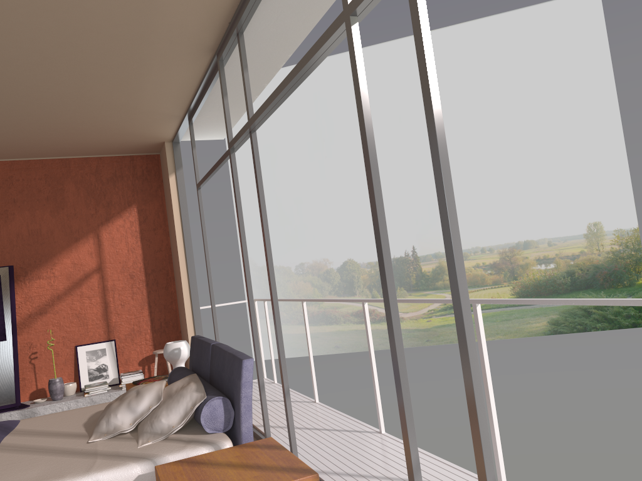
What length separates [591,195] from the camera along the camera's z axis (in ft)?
68.4

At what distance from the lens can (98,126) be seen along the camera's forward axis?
19.3ft

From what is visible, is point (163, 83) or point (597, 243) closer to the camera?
point (163, 83)

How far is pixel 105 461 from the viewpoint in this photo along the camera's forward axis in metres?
2.69

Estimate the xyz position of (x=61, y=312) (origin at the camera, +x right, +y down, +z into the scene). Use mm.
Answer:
(-3152, 878, 6744)

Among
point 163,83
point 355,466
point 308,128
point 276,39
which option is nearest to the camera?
point 355,466

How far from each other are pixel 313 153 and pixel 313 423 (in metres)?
20.1

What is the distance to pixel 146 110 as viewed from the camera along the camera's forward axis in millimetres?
5572

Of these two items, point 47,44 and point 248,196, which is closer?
point 47,44

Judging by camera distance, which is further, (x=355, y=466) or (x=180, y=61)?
(x=180, y=61)

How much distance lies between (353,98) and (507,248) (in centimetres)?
887

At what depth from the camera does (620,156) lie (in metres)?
20.6

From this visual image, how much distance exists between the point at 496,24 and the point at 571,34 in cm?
280

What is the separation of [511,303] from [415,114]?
21.0 metres

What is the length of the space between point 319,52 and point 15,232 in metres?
5.46

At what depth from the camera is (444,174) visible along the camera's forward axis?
189 cm

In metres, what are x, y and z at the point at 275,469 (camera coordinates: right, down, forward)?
(-0.19, 0.94, 2.28)

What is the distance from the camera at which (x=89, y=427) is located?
345cm

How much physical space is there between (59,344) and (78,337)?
0.22 meters

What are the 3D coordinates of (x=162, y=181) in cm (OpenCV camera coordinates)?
(-210, -78, 735)

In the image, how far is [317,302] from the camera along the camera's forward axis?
24.0 meters

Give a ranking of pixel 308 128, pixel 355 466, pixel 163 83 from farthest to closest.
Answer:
pixel 308 128 > pixel 163 83 > pixel 355 466

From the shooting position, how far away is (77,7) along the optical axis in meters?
3.45
